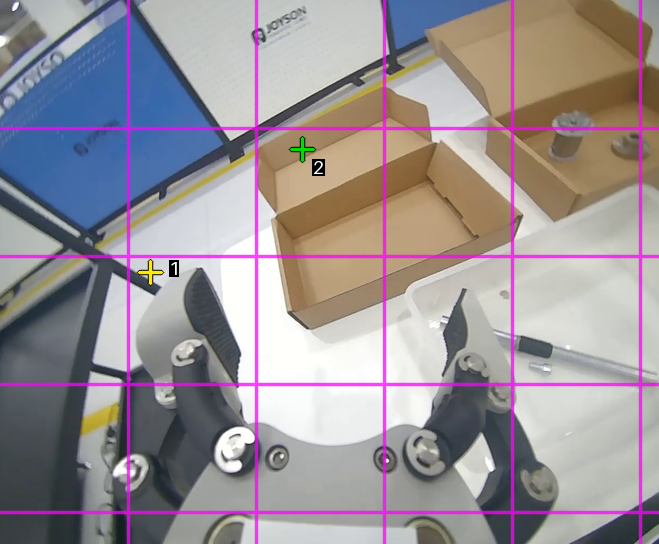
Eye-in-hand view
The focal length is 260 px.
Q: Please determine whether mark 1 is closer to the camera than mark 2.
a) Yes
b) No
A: b
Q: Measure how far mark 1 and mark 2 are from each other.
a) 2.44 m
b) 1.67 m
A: b
